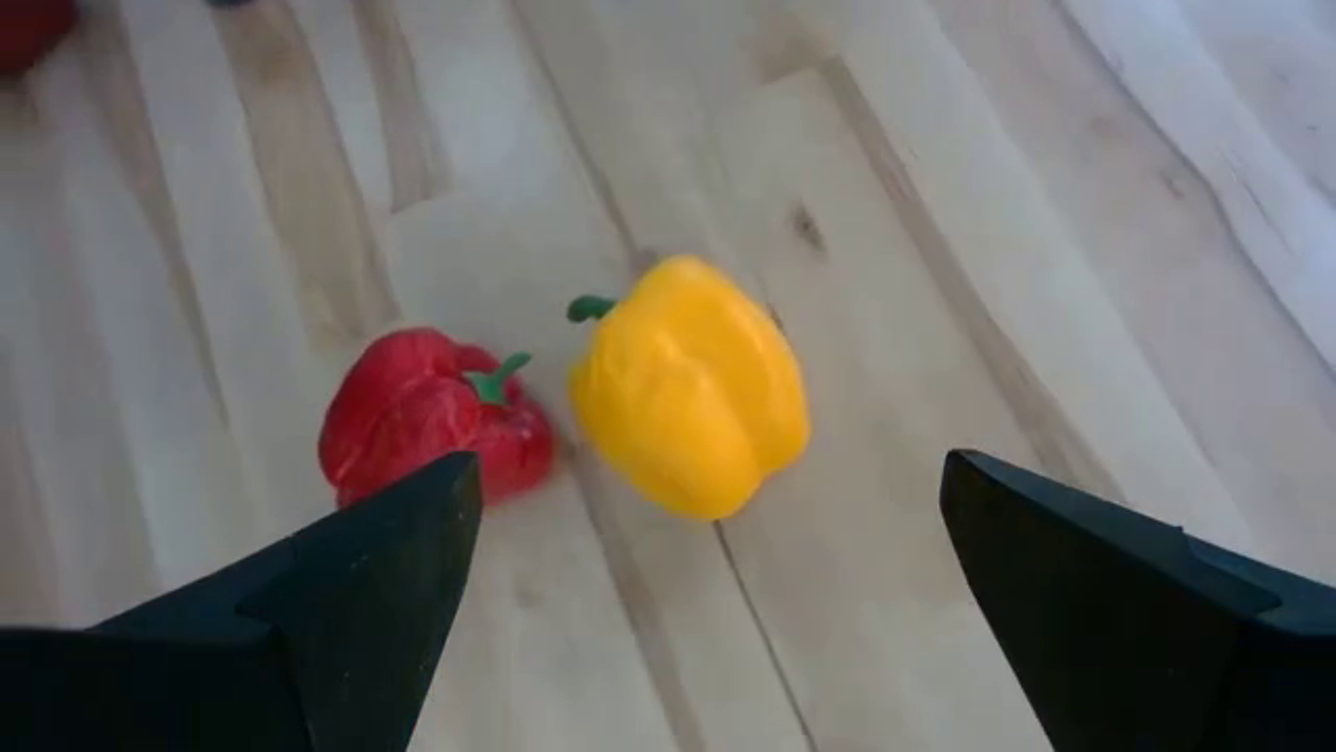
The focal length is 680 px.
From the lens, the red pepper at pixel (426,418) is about 22.0 centimetres away.
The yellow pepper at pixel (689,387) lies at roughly 20.4 centimetres from the camera.
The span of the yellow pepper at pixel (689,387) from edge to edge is 7.0 centimetres.
